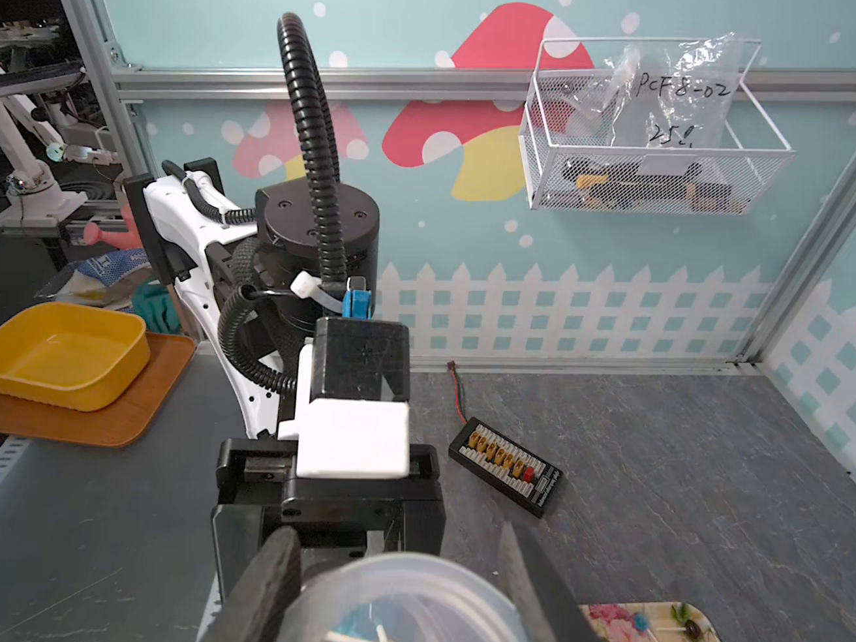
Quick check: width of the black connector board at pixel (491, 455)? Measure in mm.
69 mm
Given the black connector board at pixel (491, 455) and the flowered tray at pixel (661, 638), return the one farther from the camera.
The black connector board
